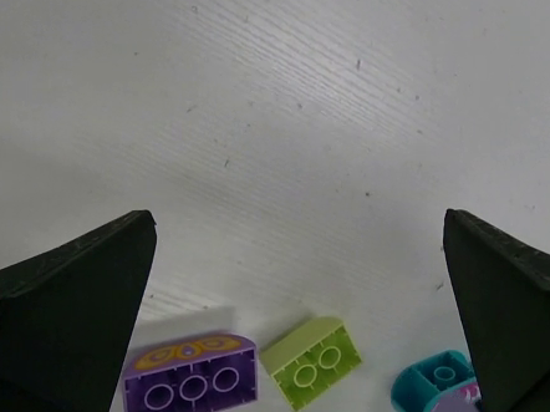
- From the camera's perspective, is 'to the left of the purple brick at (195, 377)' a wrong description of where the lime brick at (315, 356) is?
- yes
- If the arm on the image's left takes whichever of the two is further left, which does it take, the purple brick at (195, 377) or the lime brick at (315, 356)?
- the purple brick
